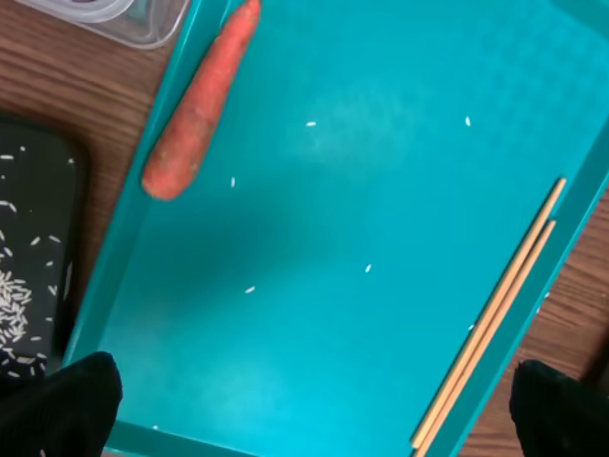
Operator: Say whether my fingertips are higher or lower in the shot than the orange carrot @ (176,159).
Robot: lower
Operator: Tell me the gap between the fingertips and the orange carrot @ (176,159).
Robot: 0.176 m
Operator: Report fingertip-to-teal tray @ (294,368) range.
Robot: 0.222 m
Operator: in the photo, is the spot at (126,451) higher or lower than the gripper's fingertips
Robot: lower
